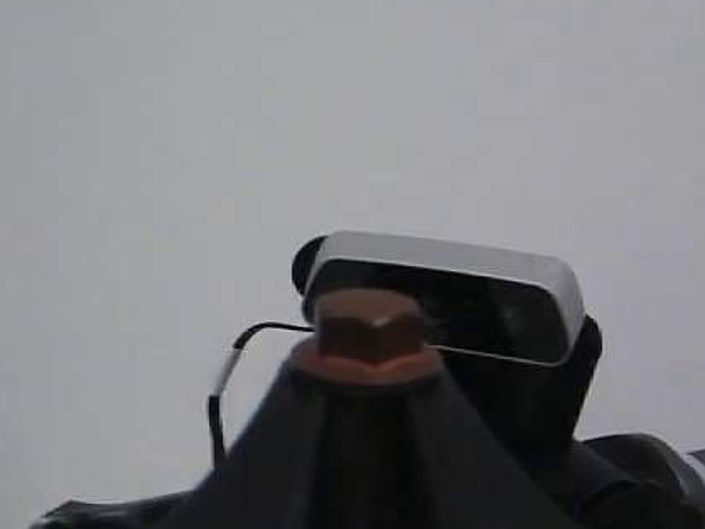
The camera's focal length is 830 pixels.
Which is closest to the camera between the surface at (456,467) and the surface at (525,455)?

the surface at (456,467)

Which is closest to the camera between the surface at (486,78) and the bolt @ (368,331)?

the bolt @ (368,331)

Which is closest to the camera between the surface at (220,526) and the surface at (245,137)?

the surface at (220,526)

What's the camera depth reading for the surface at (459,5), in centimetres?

54.5 centimetres

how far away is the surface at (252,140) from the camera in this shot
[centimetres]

59.9 centimetres

